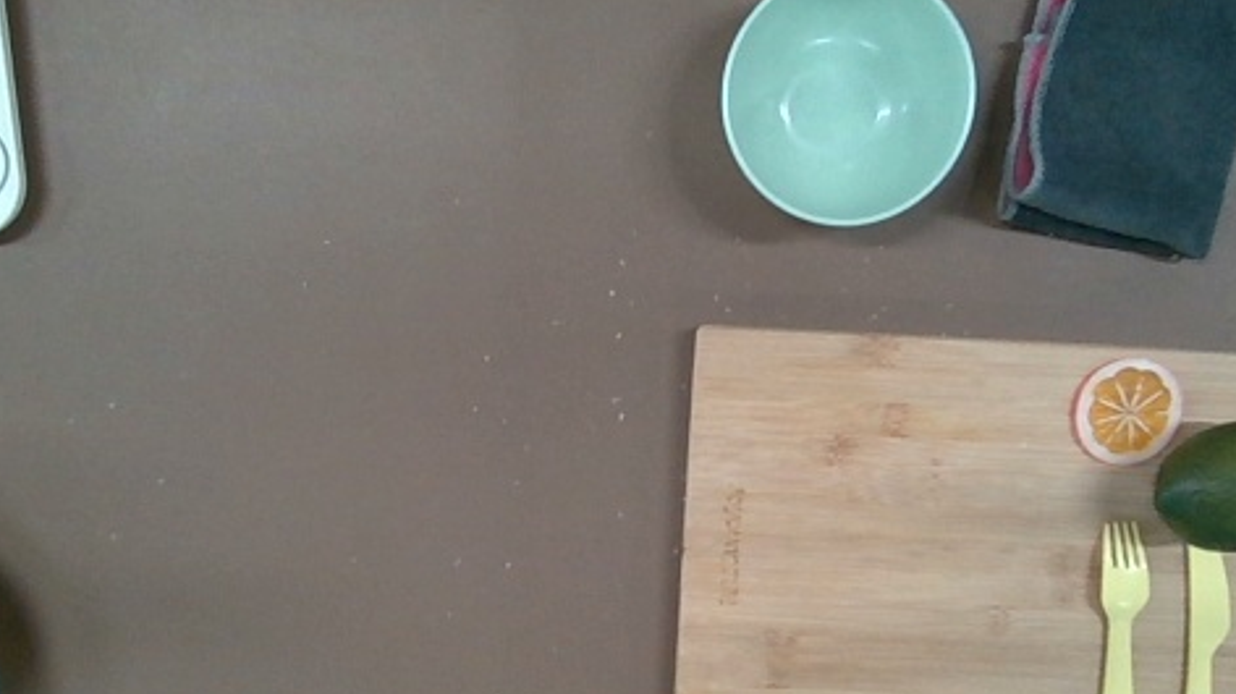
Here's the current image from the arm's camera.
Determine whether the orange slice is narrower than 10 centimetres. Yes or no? Yes
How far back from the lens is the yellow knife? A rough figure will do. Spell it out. Fifty-five centimetres
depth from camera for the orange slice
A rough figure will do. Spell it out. Fifty-four centimetres
